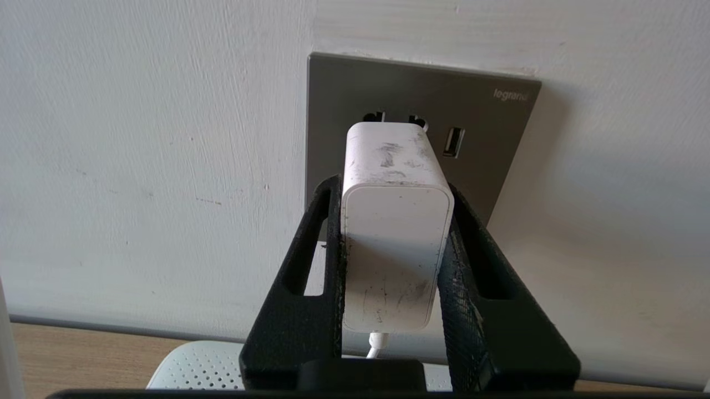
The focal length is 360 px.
What's the camera depth reading for the dark grey wall socket at (482,127) (m)?
About 0.143 m.

What's the distance between the spot at pixel (649,241) and the spot at pixel (533,50) (m)?
About 0.125 m.

Checking: how far is the white adapter at (395,250) from my camera right now (m)?
About 0.099 m.

Range to the spot at pixel (533,50) (m)?
About 0.137 m.

What's the distance to the spot at pixel (283,235) from the camera position (m)?
About 0.190 m.

Identify the one closer to the camera: the spot at pixel (564,135) or the spot at pixel (649,241).
The spot at pixel (564,135).

The spot at pixel (706,132) is how far from the camera (m)?
About 0.154 m.

